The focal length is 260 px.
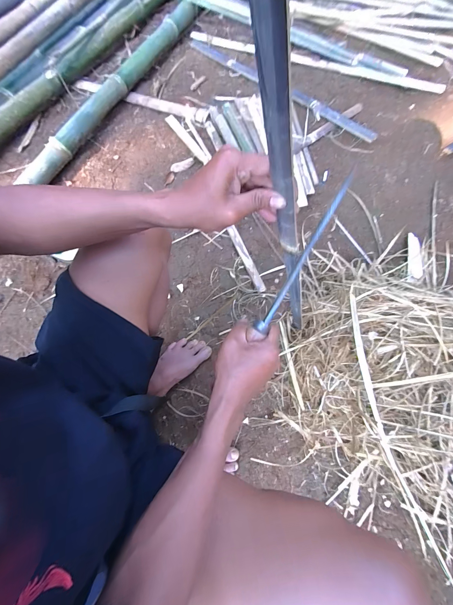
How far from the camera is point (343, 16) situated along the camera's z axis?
3.426ft

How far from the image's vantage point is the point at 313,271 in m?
0.760

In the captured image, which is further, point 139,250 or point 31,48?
point 31,48

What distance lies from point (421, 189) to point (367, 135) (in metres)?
0.252

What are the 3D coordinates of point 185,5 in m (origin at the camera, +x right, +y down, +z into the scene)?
(-0.178, -1.287, 1.115)

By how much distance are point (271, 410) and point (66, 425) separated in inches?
18.42

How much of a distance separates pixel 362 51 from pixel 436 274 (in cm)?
92.3

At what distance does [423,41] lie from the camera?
1.005 m

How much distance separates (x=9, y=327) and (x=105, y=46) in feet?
3.889

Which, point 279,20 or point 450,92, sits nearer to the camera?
point 279,20

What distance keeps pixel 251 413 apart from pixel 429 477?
0.406 meters

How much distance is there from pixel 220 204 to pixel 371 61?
1.216 m

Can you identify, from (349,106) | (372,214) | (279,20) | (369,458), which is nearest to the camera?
(279,20)

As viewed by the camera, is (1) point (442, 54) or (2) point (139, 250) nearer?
(2) point (139, 250)

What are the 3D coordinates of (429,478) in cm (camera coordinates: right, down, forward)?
(44.7, 38.7, 56.6)

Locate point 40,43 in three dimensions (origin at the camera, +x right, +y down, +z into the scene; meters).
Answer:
(-0.703, -0.975, 0.970)

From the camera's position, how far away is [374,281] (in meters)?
0.662

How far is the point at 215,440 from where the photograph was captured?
0.283m

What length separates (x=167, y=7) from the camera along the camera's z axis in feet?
3.768

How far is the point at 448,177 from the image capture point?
2.755 feet

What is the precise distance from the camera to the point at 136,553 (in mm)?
243

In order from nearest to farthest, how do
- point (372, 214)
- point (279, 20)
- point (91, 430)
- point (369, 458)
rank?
point (279, 20) < point (91, 430) < point (369, 458) < point (372, 214)

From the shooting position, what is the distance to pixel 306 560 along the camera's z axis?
0.243 metres
